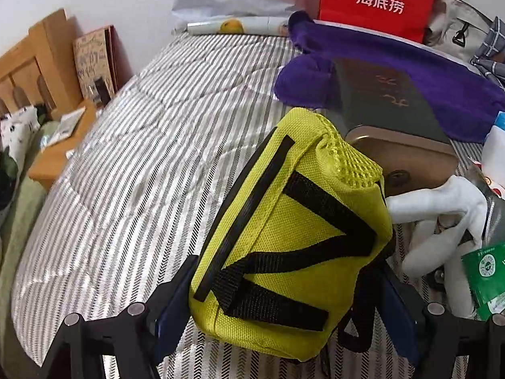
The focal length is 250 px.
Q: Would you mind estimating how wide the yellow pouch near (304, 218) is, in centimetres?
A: 6.7 cm
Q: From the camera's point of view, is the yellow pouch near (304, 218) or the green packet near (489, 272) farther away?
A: the green packet
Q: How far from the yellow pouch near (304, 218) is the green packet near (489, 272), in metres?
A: 0.147 m
